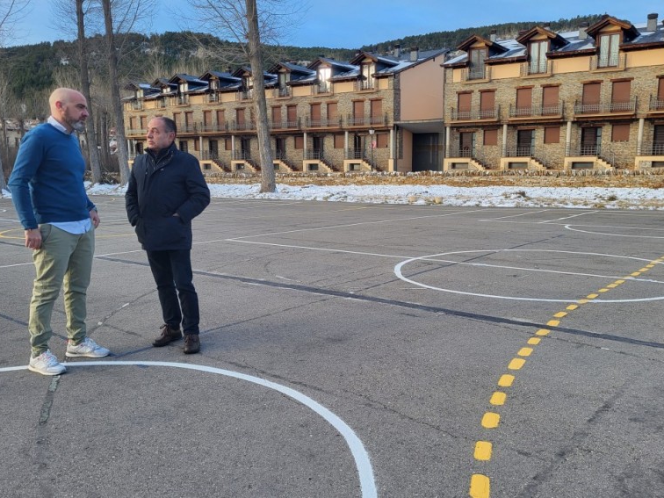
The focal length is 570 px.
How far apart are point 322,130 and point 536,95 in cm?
1883

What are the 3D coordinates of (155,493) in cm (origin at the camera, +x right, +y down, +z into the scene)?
(-89, 123, 288)

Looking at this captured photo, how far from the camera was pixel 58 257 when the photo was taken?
4.60 meters

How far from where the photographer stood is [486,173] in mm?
32844

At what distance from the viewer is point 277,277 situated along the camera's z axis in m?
8.38

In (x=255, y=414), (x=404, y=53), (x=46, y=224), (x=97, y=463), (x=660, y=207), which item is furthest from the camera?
(x=404, y=53)

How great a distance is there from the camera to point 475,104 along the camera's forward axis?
4346 centimetres

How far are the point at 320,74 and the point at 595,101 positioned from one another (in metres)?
23.9

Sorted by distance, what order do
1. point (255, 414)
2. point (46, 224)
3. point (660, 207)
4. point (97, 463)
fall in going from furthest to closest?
point (660, 207), point (46, 224), point (255, 414), point (97, 463)

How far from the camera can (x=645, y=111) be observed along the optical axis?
37319mm

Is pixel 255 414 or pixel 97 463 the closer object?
pixel 97 463

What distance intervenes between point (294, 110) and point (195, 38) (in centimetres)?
2306

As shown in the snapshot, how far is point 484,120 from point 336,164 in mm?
14556

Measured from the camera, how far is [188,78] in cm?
5975

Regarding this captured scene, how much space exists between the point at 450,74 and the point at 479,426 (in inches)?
1751

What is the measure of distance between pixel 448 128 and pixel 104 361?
43.1 m

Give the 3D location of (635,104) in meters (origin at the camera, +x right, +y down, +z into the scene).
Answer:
(20.37, -9.73, 37.67)

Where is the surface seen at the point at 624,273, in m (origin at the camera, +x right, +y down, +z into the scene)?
(4.36, 0.37, 8.38)

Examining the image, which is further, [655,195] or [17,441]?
[655,195]

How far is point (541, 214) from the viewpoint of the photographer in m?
19.1

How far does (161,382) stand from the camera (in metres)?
4.36

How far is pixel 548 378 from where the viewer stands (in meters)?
4.30

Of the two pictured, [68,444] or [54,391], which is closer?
[68,444]
